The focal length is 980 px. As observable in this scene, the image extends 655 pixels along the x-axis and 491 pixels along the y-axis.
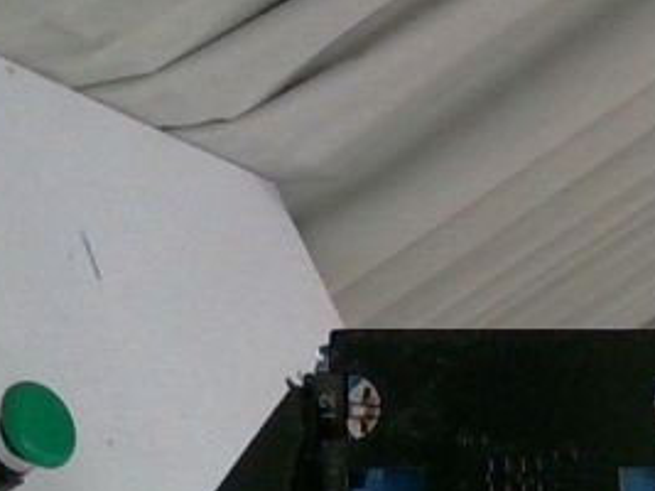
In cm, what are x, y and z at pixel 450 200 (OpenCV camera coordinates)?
(12.9, -4.8, 101.8)

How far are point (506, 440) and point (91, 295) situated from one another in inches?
23.06

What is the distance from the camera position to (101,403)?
584 mm

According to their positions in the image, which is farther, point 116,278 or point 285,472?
point 116,278

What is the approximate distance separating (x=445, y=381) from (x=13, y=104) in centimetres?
66.3

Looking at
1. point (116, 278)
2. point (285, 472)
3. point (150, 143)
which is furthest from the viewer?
point (150, 143)

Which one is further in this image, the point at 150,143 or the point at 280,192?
the point at 280,192

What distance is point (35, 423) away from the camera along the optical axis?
0.406 meters

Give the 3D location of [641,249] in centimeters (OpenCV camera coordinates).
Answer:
(46.5, 0.6, 142.3)

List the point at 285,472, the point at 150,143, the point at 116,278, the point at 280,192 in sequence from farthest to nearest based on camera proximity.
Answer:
the point at 280,192 → the point at 150,143 → the point at 116,278 → the point at 285,472

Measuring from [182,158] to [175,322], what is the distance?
0.246 m

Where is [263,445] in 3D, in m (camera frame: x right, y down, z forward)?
(-0.006, 0.018, 0.091)

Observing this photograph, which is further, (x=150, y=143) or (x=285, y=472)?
(x=150, y=143)

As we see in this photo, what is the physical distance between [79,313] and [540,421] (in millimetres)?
563

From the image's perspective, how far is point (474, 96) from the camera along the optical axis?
96.1 cm

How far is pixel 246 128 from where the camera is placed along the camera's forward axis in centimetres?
87.4

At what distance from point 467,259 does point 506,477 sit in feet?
3.639

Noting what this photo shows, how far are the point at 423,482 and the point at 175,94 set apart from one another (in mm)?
732

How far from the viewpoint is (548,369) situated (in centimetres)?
8.3

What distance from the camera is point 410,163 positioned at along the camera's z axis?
1.012m

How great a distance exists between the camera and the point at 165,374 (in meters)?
0.668

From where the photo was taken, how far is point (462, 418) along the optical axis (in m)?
0.082

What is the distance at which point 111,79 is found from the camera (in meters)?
0.754
